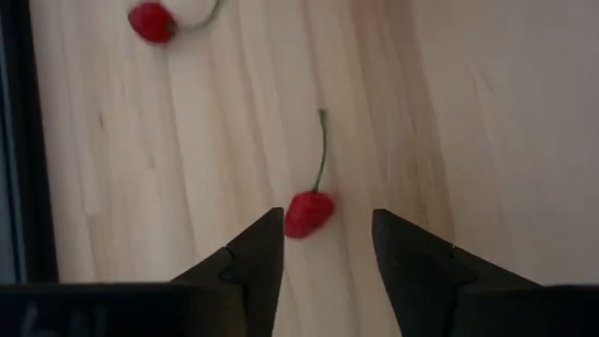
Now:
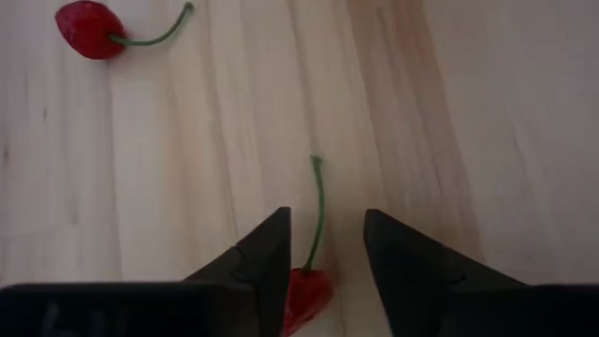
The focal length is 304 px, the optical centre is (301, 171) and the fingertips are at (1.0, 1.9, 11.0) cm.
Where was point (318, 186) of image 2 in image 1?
[323, 134]
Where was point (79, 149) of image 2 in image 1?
[150, 113]
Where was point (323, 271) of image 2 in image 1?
[328, 193]
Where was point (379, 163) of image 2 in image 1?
[369, 115]
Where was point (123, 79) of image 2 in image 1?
[176, 57]
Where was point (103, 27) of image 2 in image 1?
[162, 21]
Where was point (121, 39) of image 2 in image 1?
[174, 28]
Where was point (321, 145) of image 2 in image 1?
[325, 100]
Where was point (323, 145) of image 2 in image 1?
[327, 100]
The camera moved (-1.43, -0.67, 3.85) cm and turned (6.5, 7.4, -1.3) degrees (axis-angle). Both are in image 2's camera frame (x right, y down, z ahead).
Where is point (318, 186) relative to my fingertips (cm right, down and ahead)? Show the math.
Same point in image 1: (323, 134)
Lens distortion: small
Corrected for the turn = (323, 134) rotated by (-6.5, -7.4, 1.3) degrees = (284, 169)
Disparity in x = 284 - 318 = -34 px
Pixels from centre = 284 - 301 = -17 px
Depth = (focal length · move right - pixels from centre · move ahead) / disparity = (304 · (-1.43) - (-17) · 3.85) / (-34) = (-434.72 - (-65.45)) / (-34) = -369.27 / (-34) = 10.9 cm
Right of the camera = (x - centre x) · depth / focal length = (318 - 301) · 10.9 / 304 = 0.6 cm
Down from the camera = (y - centre y) · depth / focal length = (186 - 171) · 10.9 / 304 = 0.5 cm
From the fingertips = (right, down, depth) - fingertips = (0.6, 0.5, 10.9) - (1.0, 1.9, 11.0) = (-0.4, -1.4, -0.1) cm
Would closing now pinch that exact spot? maybe
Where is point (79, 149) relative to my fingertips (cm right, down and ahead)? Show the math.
Same point in image 1: (150, 113)
Lens distortion: small
Corrected for the turn = (150, 113) rotated by (-6.5, -7.4, 1.3) degrees = (102, 141)
Disparity in x = 102 - 79 = 23 px
Pixels from centre = 102 - 301 = -199 px
Depth = (focal length · move right - pixels from centre · move ahead) / disparity = (304 · (-1.43) - (-199) · 3.85) / 23 = (-434.72 - (-766.15)) / 23 = 331.43 / 23 = 14.4 cm
Right of the camera ≈ -10.7 cm
Down from the camera ≈ -1.0 cm
From the fingertips = (right, down, depth) - fingertips = (-10.7, -1.0, 14.4) - (1.0, 1.9, 11.0) = (-11.7, -2.9, 3.4) cm
Would closing now pinch that exact spot? no
